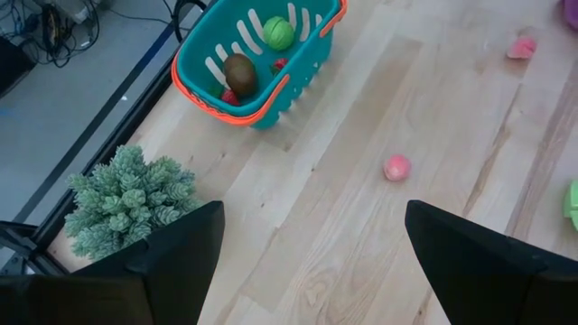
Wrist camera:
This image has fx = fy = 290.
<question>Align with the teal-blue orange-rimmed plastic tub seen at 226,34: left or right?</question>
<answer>Left</answer>
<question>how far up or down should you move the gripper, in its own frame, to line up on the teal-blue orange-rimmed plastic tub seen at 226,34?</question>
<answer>3.6 in up</answer>
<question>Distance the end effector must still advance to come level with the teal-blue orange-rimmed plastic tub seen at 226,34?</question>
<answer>15.1 in</answer>
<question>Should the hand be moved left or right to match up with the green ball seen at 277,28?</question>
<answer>Left</answer>
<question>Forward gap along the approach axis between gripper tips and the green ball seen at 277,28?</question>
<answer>15.6 in</answer>
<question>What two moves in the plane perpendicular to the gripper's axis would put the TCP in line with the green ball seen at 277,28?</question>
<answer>1.3 in left and 3.9 in up</answer>
